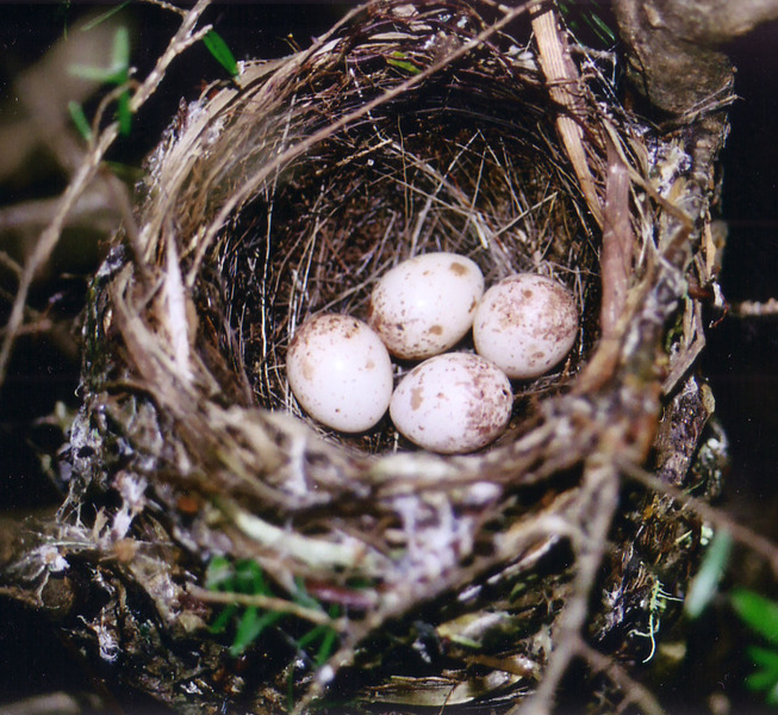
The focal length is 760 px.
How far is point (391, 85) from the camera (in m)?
0.11
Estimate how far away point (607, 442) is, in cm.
8.3
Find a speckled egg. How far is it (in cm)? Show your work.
Location: (453, 403)
Endpoints: (390, 412), (512, 395)
Apparent size = √((512 - 390)² + (412 - 395)²) = 123 px
True size ≈ 1.8 cm
Depth = focal length × true size / apparent size = 760 × 1.8 / 123 = 11.1 cm
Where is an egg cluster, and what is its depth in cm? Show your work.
Location: (424, 334)
Endpoints: (291, 386), (577, 317)
Apparent size = √((577 - 291)² + (386 - 317)²) = 294 px
True size ≈ 4.5 cm
Depth = focal length × true size / apparent size = 760 × 4.5 / 294 = 11.6 cm
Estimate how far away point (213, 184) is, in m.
0.11
